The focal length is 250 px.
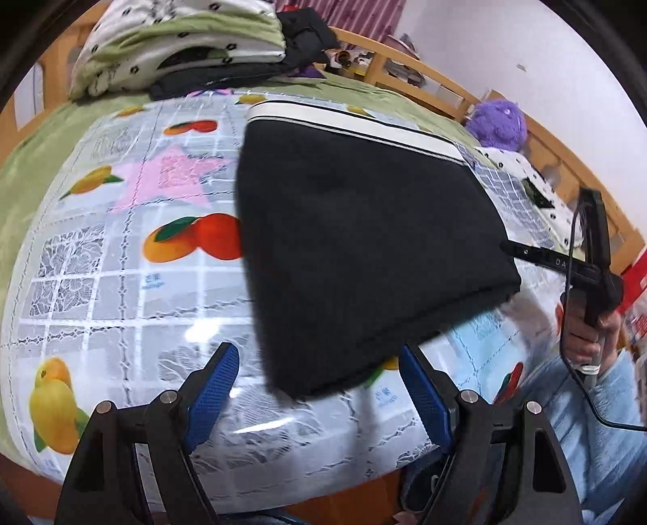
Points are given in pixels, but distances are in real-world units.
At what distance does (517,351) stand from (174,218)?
373mm

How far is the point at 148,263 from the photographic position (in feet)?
0.485

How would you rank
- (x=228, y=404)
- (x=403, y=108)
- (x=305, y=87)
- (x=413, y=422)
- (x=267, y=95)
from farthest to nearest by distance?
(x=403, y=108)
(x=305, y=87)
(x=267, y=95)
(x=413, y=422)
(x=228, y=404)

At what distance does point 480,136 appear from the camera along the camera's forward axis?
40.99 inches

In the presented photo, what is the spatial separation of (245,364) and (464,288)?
0.176 m

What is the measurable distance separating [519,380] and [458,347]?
4.76 inches

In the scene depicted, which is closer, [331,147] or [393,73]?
[331,147]

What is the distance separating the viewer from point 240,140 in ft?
0.935

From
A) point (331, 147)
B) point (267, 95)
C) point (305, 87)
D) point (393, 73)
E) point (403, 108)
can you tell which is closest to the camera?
point (331, 147)

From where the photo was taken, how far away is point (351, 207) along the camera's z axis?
0.614 ft

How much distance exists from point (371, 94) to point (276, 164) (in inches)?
34.92

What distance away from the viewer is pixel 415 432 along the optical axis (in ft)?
0.463

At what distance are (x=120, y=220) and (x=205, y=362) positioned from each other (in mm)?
149

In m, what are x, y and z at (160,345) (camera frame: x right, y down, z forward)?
(-0.094, 0.039, 0.122)

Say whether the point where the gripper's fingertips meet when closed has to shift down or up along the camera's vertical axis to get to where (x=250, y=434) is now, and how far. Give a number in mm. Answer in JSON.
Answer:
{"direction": "down", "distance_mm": 49}

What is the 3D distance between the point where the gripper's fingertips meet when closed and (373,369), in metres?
0.050

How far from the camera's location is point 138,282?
13.8 centimetres

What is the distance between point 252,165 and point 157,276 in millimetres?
126

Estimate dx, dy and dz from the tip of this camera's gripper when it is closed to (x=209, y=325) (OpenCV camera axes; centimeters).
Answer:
(-6.7, -0.7, 0.9)

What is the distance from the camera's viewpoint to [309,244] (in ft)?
0.517

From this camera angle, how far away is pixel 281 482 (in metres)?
0.103

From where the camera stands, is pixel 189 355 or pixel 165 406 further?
pixel 189 355

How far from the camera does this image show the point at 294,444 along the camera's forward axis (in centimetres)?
11.6

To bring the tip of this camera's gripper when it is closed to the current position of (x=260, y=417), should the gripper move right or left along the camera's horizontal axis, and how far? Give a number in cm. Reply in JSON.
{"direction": "left", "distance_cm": 3.2}

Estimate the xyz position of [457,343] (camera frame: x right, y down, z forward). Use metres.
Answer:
(0.122, 0.056, 0.189)

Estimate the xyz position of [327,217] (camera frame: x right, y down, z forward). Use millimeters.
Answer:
(6, -45, 174)
